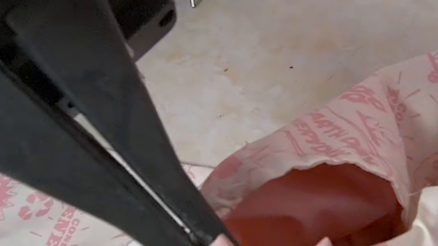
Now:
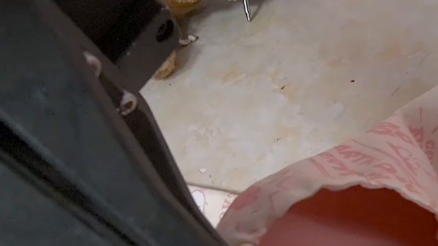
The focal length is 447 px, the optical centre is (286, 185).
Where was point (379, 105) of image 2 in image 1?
[314, 89]
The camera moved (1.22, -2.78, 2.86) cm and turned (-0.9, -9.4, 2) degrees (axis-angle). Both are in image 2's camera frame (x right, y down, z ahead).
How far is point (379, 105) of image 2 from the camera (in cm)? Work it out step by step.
In image 1: (314, 89)
Lens distortion: small, but non-square pixels can throw off triangulation
Depth ≈ 35.8 cm
